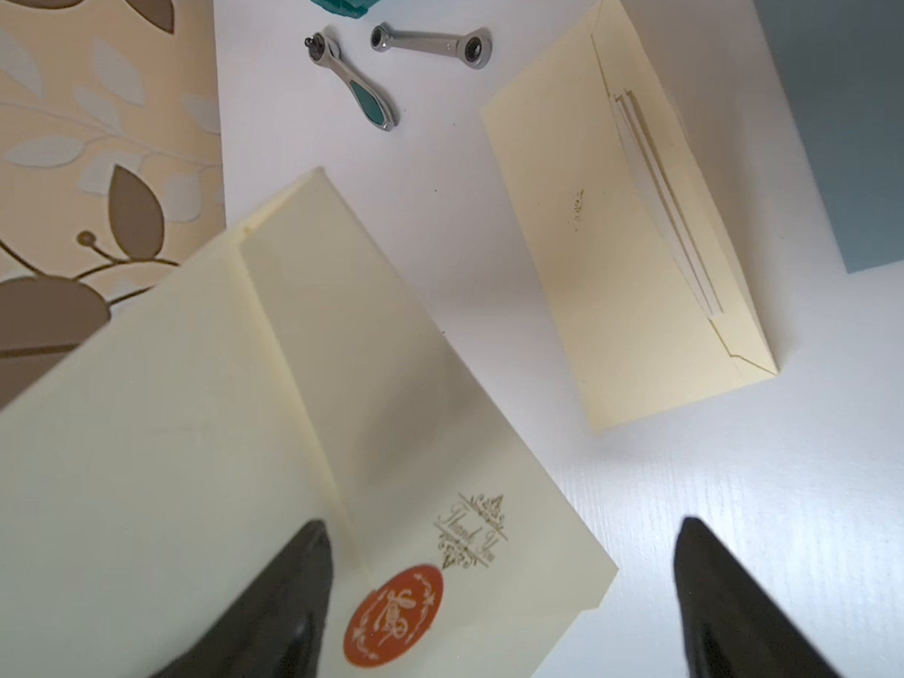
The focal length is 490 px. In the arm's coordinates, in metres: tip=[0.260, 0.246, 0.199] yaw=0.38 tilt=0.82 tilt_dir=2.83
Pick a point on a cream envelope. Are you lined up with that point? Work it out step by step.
Cream envelope: at (609, 196)
Spot straight below the gripper: (751, 390)
Gap right in the picture ≈ -0.075 m
Gap up in the picture ≈ 0.097 m
Picture right, in the arm's axes = (cos(yaw), sin(yaw)) = (cos(0.38), sin(0.38)) = (0.929, 0.371)
Picture up, in the arm's axes = (-sin(yaw), cos(yaw)) = (-0.371, 0.929)
Move = gap right × picture right + gap up × picture up = -0.075 × (0.929, 0.371) + 0.097 × (-0.371, 0.929) = (-0.106, 0.062) m
Goal = tip + move = (0.260, 0.246) + (-0.106, 0.062) = (0.154, 0.308) m
Distance to move = √((-0.106)² + 0.062²) = 0.123 m
Lined up (within 0.02 m)? 0.123 ≥ 0.02, so no
